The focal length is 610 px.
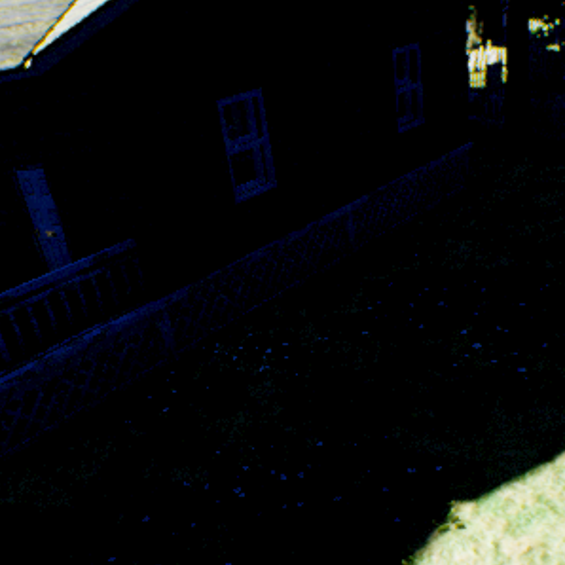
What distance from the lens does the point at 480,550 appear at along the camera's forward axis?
504 centimetres

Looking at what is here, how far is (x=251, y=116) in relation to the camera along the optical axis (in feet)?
65.5

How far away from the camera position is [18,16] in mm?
8466

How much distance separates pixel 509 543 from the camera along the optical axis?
16.7ft

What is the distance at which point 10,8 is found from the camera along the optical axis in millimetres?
8778

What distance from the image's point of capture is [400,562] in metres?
5.01

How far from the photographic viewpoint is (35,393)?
9.18 m

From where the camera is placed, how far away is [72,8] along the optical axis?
8.75 metres

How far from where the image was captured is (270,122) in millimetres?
10721
